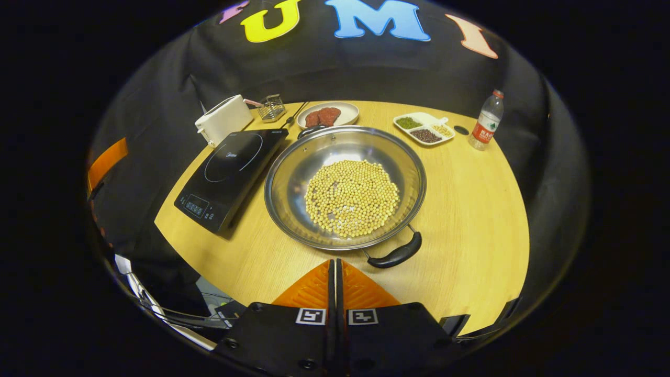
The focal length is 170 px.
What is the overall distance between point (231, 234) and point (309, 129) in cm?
31.6

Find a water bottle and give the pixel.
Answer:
[486, 120]

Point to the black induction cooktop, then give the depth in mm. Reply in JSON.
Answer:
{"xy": [227, 173], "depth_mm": 344}

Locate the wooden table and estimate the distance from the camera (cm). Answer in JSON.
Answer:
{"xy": [470, 209], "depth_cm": 25.6}

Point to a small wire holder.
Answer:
(272, 108)

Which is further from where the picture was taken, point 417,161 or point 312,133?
point 312,133

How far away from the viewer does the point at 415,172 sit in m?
0.262

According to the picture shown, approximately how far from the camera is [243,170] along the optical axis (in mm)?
339

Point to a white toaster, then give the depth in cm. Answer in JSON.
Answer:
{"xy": [222, 119], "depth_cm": 46.5}

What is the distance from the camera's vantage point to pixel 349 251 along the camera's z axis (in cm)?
25.6

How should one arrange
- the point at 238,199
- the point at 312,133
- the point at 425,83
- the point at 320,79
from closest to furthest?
the point at 238,199, the point at 312,133, the point at 425,83, the point at 320,79

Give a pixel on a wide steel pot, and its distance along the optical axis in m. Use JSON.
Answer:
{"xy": [293, 177], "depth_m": 0.325}

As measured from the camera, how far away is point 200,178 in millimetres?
352

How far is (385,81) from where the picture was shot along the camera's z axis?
482mm

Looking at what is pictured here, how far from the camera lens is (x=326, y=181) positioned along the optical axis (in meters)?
0.337

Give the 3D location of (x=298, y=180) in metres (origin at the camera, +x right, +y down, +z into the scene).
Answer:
(-0.076, -0.028, 0.329)

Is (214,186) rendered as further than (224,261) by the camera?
Yes

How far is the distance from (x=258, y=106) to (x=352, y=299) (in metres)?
0.683

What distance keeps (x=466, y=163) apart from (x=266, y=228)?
1.613 ft

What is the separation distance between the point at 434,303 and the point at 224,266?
0.393m

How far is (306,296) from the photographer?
8.5cm

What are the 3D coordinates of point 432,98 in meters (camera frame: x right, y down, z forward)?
(0.372, -0.414, 0.473)

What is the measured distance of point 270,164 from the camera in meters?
0.402
